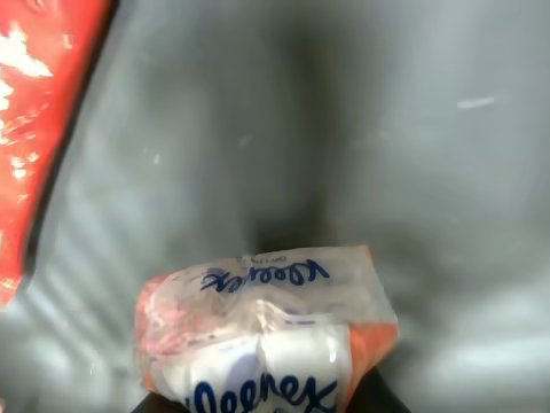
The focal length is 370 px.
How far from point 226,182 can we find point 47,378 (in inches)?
4.35

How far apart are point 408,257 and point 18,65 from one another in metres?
0.102

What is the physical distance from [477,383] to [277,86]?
116 millimetres

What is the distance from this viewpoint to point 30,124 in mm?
79

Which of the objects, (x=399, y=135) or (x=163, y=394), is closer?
(x=163, y=394)

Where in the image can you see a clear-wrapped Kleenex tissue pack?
(268, 333)

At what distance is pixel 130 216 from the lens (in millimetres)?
102

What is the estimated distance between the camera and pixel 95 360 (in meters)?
0.139

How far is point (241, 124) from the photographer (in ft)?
0.283

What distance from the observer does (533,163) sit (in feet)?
0.286

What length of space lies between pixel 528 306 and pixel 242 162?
9.7cm

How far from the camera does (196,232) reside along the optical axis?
104mm

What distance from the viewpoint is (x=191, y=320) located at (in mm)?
70

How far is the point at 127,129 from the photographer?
0.289ft

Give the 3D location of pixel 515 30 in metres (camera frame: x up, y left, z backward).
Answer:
(0.035, -0.047, -0.073)

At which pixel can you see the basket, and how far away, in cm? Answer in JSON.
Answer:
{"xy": [457, 172], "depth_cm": 9.0}

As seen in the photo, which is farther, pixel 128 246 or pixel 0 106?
pixel 128 246

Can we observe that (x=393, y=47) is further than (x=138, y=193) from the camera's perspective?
No

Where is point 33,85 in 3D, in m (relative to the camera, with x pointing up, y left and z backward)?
(0.024, 0.049, -0.074)
